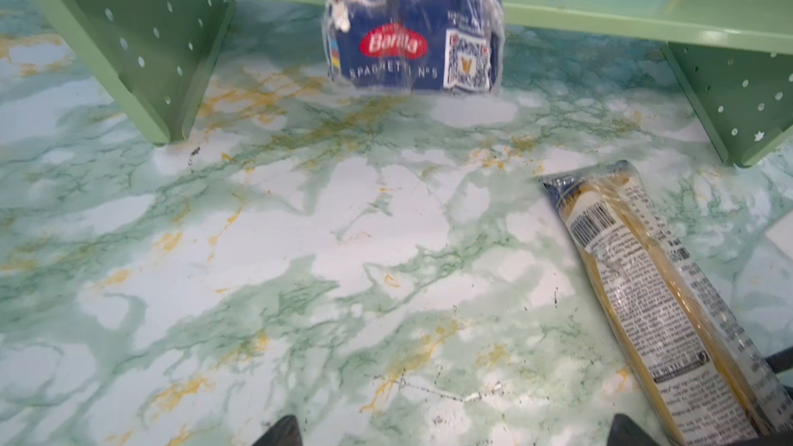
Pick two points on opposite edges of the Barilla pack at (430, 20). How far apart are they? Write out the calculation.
True size ≈ 5.9 cm
Edge pixels: (324, 20), (503, 20)
Size in pixels = 503 − 324 = 179 px
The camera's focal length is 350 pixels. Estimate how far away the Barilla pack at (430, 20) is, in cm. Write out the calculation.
Distance from the camera = focal length × true size ÷ size in pixels = 350 × 5.9 ÷ 179 = 11.5 cm
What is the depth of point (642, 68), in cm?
40.1
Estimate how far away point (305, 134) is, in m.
0.285
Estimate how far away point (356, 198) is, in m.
0.265
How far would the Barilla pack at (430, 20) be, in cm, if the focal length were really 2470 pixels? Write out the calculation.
Distance from the camera = focal length × true size ÷ size in pixels = 2470 × 5.9 ÷ 179 = 81.4 cm
